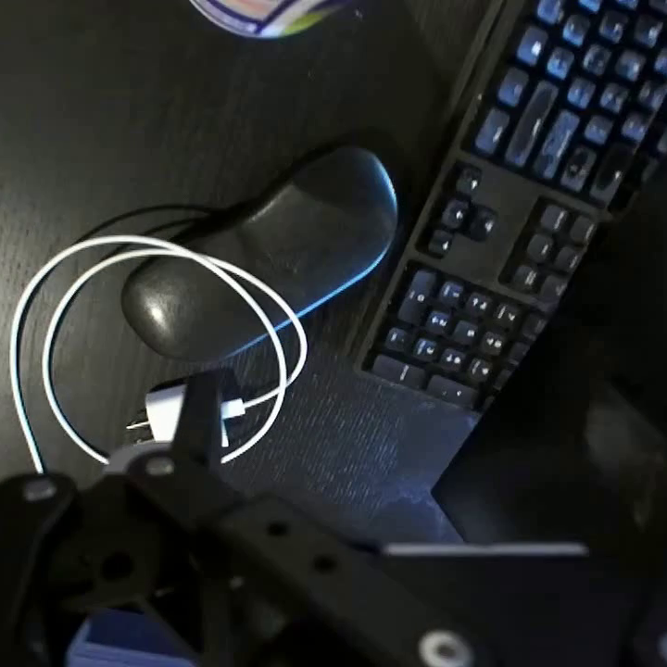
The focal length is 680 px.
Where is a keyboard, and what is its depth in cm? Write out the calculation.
Position in the image: (597, 70)
Edges: (463, 115), (614, 218)
Apparent size = √((614 − 463)² + (218 − 115)²) = 183 px
Real size ≈ 10.7 cm
Depth = focal length × real size ÷ apparent size = 680 × 10.7 ÷ 183 = 39.8 cm
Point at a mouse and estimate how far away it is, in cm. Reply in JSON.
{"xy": [304, 237], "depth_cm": 37.5}
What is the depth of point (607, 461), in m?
0.153
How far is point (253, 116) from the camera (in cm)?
39.1
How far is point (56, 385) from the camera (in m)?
0.419
